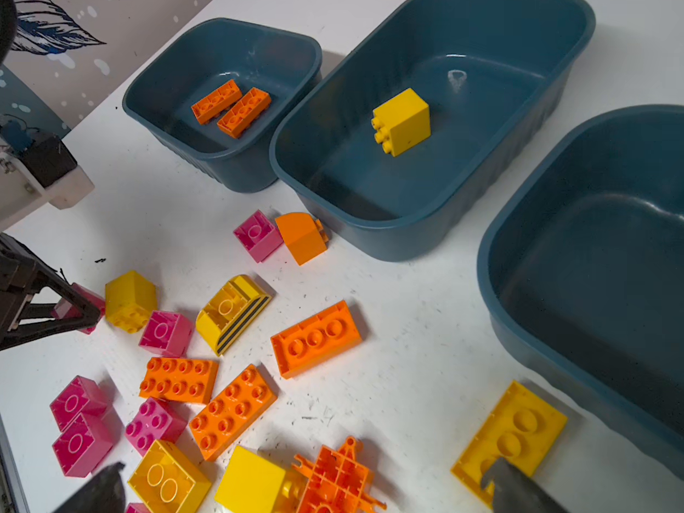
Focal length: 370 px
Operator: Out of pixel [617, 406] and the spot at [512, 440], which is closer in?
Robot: Pixel [617, 406]
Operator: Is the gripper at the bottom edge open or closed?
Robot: The gripper is open, with its two fingertips spread far apart.
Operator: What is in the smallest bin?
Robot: Two orange blocks are in the smallest bin.
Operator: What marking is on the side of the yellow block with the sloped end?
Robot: dark stripes
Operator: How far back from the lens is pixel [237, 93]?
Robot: Approx. 46.0 centimeters
